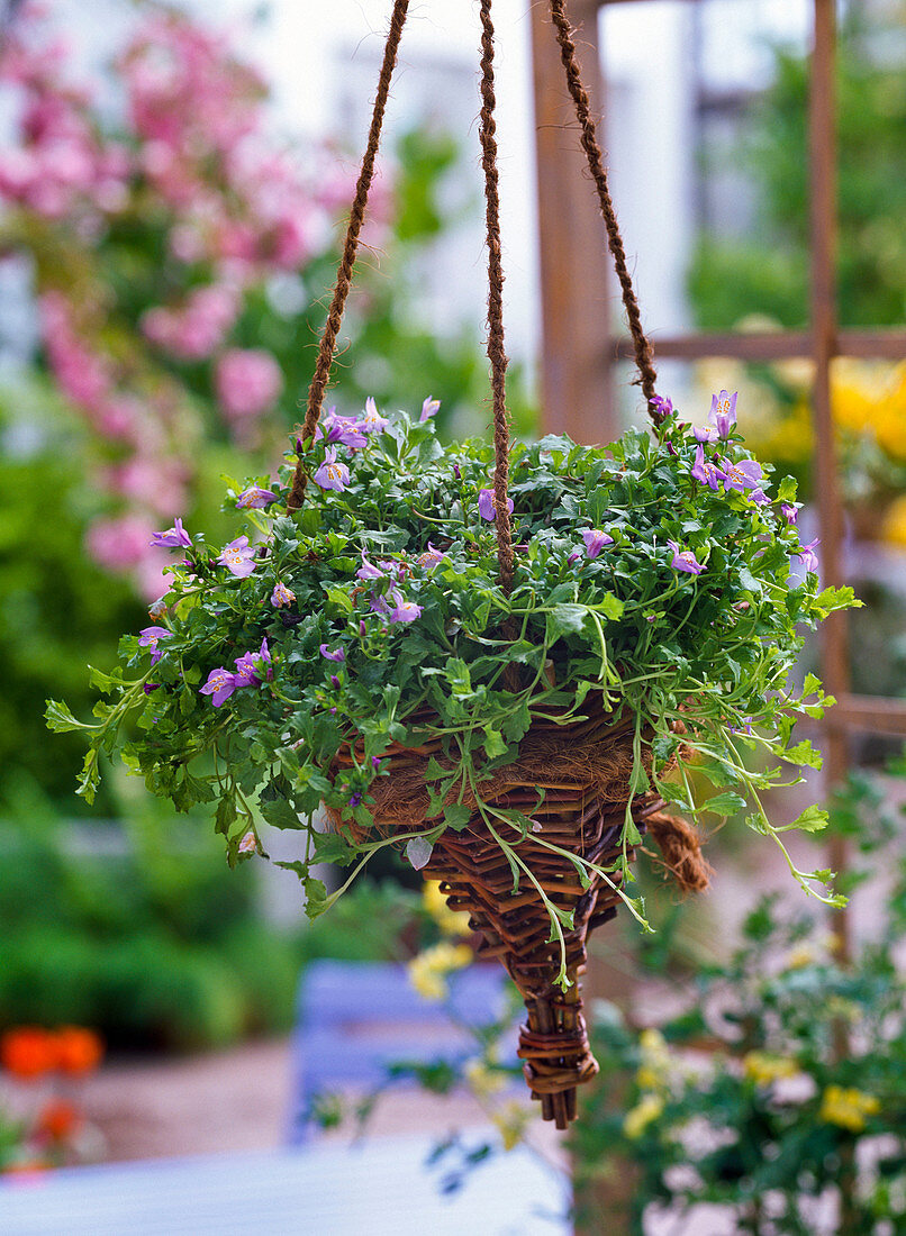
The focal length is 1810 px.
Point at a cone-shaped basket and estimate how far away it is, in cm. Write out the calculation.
Position in the image: (524, 912)
Edges: (528, 730), (561, 1127)
Span in the image = sqrt((561 - 528)^2 + (1127 - 730)^2) = 398 px
Actual span: about 19.9 cm
Distance from the camera = focal length * actual span / span in the image = 1810 * 19.9 / 398 = 90.5 cm
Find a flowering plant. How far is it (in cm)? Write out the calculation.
Position in the image: (468, 652)
Edges: (47, 714), (851, 590)
Span in the image = sqrt((851 - 47)^2 + (714 - 590)^2) = 814 px
Actual span: about 40.3 cm
Distance from the camera = focal length * actual span / span in the image = 1810 * 40.3 / 814 = 89.6 cm
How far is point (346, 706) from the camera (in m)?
0.86
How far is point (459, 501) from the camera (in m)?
0.93
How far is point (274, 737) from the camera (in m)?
0.87
